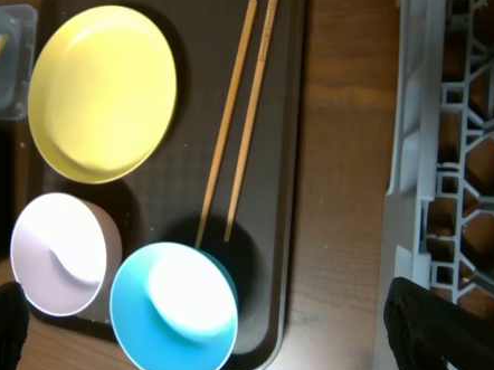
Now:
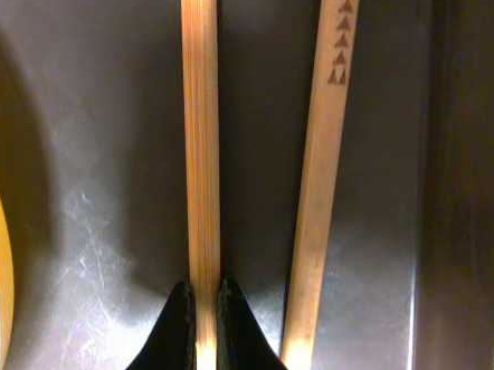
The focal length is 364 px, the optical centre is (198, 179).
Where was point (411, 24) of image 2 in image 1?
[282, 48]
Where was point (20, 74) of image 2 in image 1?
[188, 57]
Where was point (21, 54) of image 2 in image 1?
[189, 52]
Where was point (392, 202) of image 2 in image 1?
[276, 93]
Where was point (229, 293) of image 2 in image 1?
on the gripper
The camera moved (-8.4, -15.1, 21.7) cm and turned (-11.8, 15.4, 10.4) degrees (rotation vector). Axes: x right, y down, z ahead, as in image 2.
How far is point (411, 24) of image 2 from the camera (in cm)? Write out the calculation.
In image 1: (282, 48)
Lens distortion: small
Without the rotation = (282, 48) rotated by (11.8, -15.4, -10.4) degrees = (152, -47)
Parallax in x = 152 - 411 = -259 px
Pixels from centre = 152 - 198 = -46 px
Depth = (focal length × move right - pixels from centre × move ahead) / parallax = (364 × (-8.4) - (-46) × 21.7) / (-259) = (-3057.6 - (-998.2)) / (-259) = -2059.4 / (-259) = 8.0 cm
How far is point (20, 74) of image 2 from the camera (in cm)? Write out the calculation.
In image 1: (188, 57)
Lens distortion: small
Without the rotation = (188, 57) rotated by (11.8, -15.4, -10.4) degrees = (47, -30)
Parallax in y = -30 - 74 = -104 px
Pixels from centre = -30 - 179 = -209 px
Depth = (focal length × move down - pixels from centre × move ahead) / parallax = (364 × (-15.1) - (-209) × 21.7) / (-104) = (-5496.4 - (-4535.3)) / (-104) = -961.1 / (-104) = 9.2 cm
